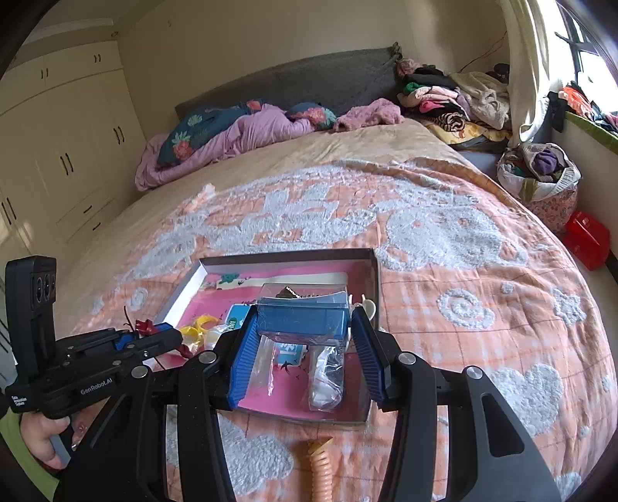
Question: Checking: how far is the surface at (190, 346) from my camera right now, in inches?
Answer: 9.9 inches

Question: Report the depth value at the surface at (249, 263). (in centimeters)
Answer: 37.5 centimeters

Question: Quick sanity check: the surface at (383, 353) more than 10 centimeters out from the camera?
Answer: No

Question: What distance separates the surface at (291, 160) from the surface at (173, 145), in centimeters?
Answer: 91.6 centimeters

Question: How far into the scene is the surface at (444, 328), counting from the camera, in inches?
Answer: 8.8 inches

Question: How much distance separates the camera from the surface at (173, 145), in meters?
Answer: 1.240 meters

